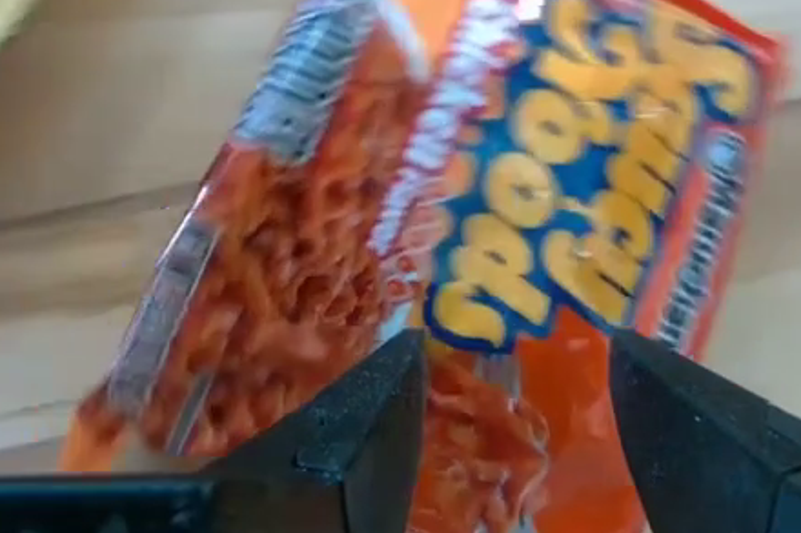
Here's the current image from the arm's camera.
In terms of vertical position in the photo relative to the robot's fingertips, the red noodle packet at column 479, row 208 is further up.
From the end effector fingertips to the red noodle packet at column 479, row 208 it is 3 cm.
